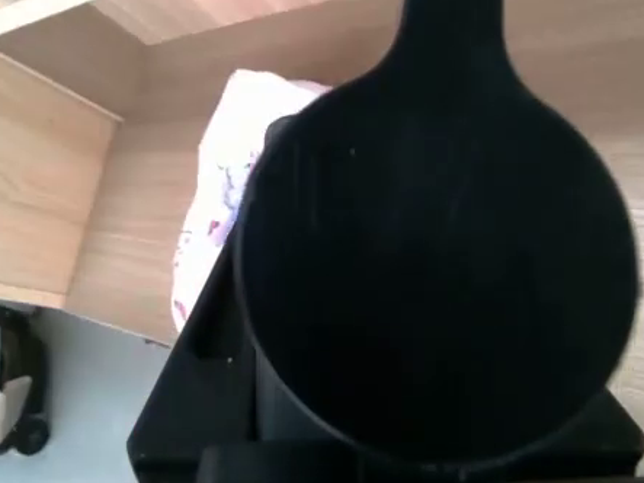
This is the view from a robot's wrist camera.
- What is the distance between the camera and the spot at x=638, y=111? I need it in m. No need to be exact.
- ~0.40 m
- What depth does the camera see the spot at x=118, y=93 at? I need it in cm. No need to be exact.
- ~79 cm
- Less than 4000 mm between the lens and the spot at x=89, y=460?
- Yes
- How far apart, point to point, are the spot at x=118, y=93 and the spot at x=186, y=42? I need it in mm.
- ~150 mm
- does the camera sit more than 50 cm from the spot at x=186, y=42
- Yes
